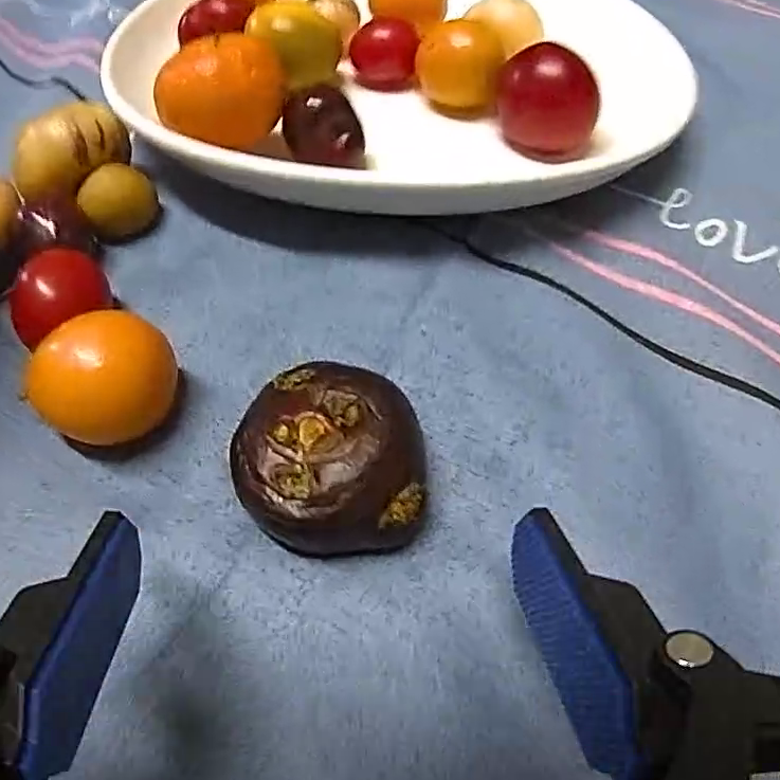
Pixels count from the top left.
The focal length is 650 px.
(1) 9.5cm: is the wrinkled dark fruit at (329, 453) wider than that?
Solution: no
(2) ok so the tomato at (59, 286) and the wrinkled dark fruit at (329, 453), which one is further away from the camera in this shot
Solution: tomato
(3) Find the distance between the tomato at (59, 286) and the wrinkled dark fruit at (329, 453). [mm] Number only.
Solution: 94
